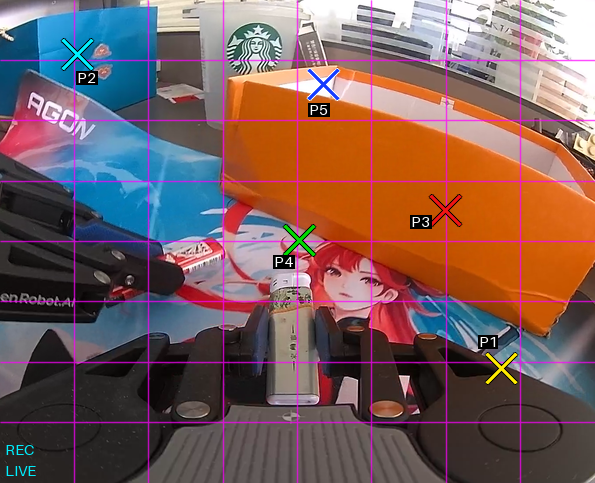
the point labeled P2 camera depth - 36.0 cm
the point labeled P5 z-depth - 34.9 cm
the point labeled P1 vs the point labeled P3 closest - the point labeled P1
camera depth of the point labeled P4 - 24.4 cm
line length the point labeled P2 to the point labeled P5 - 38.4 cm
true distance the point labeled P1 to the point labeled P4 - 18.9 cm
